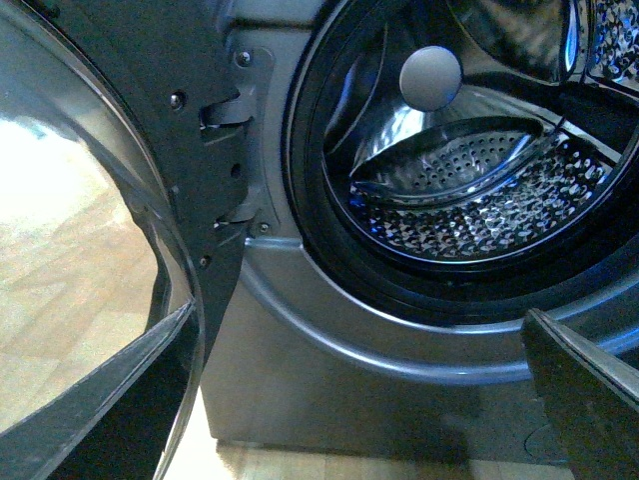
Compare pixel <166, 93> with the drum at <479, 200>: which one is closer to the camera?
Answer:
That's pixel <166, 93>.
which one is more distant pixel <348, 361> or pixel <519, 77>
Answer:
Pixel <519, 77> is further away.
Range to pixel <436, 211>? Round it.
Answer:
Maybe 73 centimetres.
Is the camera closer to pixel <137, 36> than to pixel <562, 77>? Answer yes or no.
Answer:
Yes
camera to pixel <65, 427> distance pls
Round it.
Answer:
6 centimetres.
